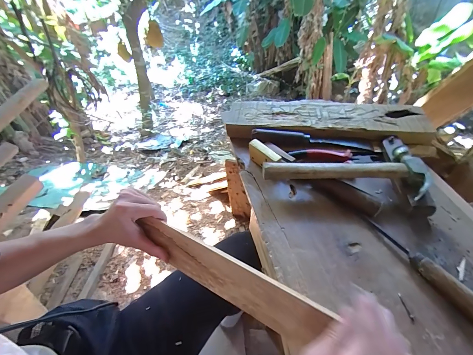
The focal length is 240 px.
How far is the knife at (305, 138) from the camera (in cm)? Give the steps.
Edges: (252, 134), (371, 145)
Physical size across the view ≈ 27.0 cm
Size in the image = √((371 − 252)² + (145 − 134)²) = 120 px
Distance from the camera = focal length × physical size / size in the image = 240 × 27.0 / 120 = 54.0 cm
